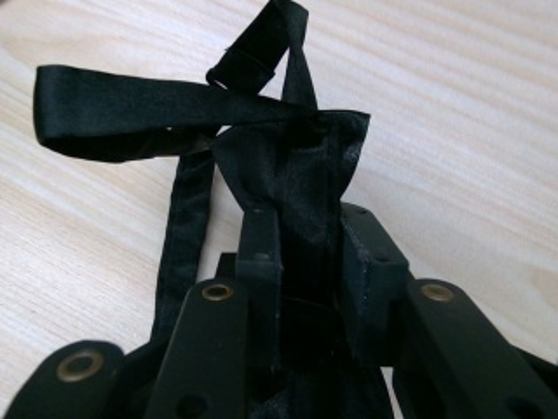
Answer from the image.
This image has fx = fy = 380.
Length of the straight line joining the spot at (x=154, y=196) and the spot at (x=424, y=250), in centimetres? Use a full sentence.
The direct distance between the spot at (x=154, y=196) and the spot at (x=424, y=250) works out to 11.0 centimetres.
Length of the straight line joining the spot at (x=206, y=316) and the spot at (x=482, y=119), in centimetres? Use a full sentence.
The direct distance between the spot at (x=206, y=316) and the spot at (x=482, y=119) works out to 14.3 centimetres.
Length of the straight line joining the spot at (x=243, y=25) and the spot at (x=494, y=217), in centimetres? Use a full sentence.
The direct distance between the spot at (x=243, y=25) and the spot at (x=494, y=217) works out to 13.1 centimetres.
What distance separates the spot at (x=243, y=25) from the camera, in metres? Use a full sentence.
Seen from the camera, the spot at (x=243, y=25) lies at a depth of 0.164 metres.
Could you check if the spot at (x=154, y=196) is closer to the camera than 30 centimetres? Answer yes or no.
yes
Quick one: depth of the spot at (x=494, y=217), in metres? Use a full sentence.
From where the picture was taken, the spot at (x=494, y=217) is about 0.151 metres away.
